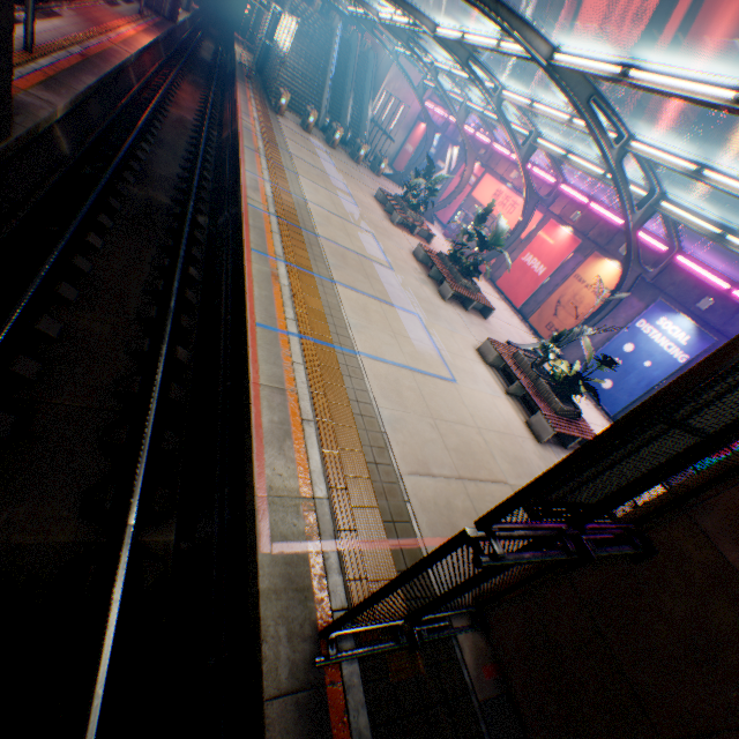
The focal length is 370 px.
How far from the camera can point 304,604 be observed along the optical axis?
4086mm

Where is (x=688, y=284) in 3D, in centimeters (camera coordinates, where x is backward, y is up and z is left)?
(-1408, 323, -1216)

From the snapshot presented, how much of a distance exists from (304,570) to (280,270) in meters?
7.03

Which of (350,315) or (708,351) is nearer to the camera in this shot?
(350,315)

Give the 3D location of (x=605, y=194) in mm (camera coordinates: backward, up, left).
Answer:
(-17672, 8367, -11293)

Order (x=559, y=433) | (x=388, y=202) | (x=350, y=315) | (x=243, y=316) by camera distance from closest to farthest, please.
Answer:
(x=243, y=316)
(x=350, y=315)
(x=559, y=433)
(x=388, y=202)

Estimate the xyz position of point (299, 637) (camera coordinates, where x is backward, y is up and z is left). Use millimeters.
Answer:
(-3836, -2787, 725)

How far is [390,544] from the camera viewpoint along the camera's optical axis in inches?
207

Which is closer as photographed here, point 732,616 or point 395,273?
point 732,616

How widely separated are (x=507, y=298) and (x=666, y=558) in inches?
742

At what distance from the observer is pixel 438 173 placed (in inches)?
1155

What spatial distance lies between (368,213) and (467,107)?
32.3 ft

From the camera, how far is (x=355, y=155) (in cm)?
2734

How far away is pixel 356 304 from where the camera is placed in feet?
33.4

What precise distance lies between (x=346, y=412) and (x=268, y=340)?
205 centimetres

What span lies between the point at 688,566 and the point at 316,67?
126ft

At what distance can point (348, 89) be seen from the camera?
31750 mm

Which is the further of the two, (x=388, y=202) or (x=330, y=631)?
(x=388, y=202)

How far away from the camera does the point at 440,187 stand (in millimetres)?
28688

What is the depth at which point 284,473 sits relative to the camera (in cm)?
514

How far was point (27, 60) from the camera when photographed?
9867mm

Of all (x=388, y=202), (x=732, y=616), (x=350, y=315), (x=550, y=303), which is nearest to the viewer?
(x=732, y=616)

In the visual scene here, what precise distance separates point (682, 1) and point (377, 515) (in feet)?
81.5
